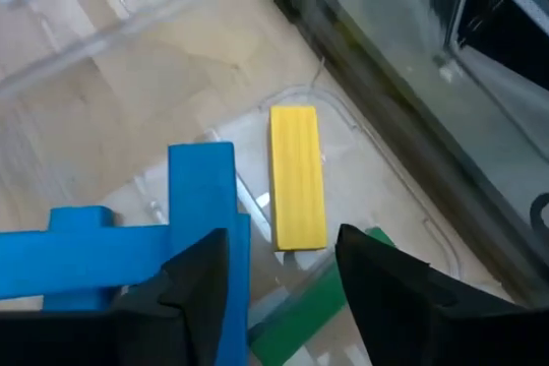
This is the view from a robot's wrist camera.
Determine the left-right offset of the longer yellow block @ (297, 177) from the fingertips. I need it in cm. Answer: 1.1 cm to the right to line up with the longer yellow block @ (297, 177).
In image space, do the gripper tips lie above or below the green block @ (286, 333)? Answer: In the camera image, the gripper tips are above the green block @ (286, 333).
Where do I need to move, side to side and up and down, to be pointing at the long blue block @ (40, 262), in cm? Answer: The move is 9.3 cm to the left and 1.7 cm down.
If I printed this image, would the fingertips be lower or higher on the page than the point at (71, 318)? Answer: In the image, the fingertips appear higher than the point at (71, 318).
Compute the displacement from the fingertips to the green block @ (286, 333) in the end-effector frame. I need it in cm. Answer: I'd say 0.3 cm to the right, 4.9 cm down and 0.9 cm forward.
